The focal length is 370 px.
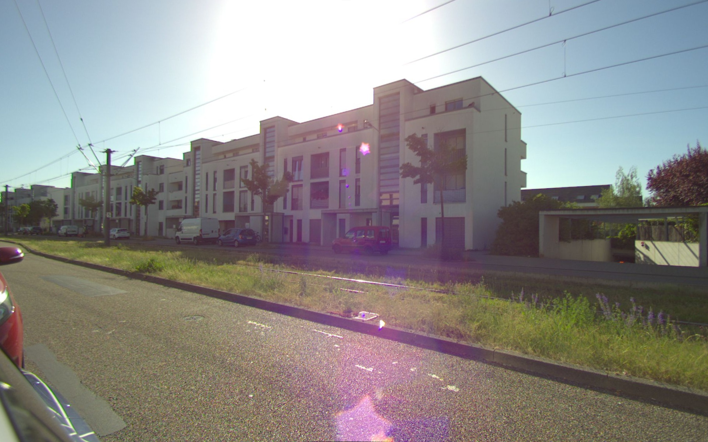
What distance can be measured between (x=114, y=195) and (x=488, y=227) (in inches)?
2612

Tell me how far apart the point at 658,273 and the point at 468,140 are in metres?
14.2

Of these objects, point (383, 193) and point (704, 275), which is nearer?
point (704, 275)

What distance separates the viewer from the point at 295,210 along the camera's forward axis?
37462 mm

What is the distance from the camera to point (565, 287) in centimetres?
966

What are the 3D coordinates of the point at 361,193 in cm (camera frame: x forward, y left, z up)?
(3171, -112, 223)

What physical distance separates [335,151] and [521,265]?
69.3 feet

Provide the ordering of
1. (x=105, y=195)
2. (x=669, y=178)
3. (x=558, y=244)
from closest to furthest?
1. (x=558, y=244)
2. (x=669, y=178)
3. (x=105, y=195)

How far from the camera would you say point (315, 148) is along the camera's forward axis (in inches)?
1398

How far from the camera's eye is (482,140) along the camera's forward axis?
88.4 ft

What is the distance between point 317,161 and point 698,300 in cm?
3153

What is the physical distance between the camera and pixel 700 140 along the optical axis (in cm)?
2178

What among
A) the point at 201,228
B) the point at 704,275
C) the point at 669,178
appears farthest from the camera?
the point at 201,228

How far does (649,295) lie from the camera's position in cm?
852

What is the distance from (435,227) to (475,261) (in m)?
8.97

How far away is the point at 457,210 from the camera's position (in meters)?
26.2

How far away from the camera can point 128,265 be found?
39.2 ft

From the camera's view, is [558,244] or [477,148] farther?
[477,148]

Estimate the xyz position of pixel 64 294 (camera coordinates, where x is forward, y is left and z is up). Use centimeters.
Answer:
(799, 617, -159)

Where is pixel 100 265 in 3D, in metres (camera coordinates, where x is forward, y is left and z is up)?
(12.94, 8.72, -1.55)

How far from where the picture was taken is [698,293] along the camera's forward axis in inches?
347

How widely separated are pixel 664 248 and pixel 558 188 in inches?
1951

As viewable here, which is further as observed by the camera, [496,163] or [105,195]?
[105,195]
